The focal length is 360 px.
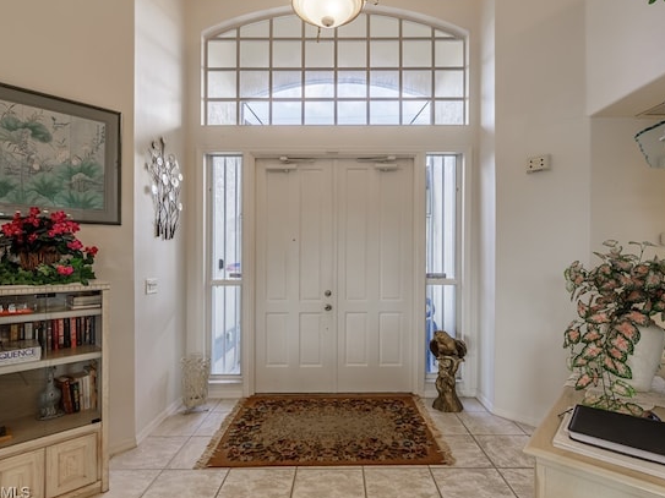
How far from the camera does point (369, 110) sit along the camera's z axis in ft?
11.8

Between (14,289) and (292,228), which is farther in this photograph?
(292,228)

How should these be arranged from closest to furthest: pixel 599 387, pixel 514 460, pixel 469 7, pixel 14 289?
pixel 599 387 → pixel 14 289 → pixel 514 460 → pixel 469 7

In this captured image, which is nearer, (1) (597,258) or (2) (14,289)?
(2) (14,289)

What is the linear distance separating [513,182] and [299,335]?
2389mm

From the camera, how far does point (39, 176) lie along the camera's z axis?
2.31m

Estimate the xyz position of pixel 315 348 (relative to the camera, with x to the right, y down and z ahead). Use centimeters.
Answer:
(-16, 98, 360)

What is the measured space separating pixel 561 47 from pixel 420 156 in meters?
1.37

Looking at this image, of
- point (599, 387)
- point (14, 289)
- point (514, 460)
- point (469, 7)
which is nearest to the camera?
point (599, 387)

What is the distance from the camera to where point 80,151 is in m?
2.46

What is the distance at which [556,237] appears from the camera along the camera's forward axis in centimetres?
288

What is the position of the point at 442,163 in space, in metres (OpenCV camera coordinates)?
(1.10, -0.85, 3.61)

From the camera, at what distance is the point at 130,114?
265cm

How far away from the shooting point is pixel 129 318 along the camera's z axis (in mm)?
2640

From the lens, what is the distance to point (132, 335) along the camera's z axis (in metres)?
2.66

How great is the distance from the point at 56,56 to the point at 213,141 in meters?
1.33

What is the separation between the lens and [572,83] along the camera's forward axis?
287cm

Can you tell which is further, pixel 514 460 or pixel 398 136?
pixel 398 136

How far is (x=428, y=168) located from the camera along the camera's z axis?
3590 mm

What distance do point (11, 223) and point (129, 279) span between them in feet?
2.56

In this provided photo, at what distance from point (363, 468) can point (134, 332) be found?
1.85 m

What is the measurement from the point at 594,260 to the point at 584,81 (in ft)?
4.63

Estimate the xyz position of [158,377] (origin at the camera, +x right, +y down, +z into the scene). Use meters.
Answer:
(-1.42, 1.05, 3.02)
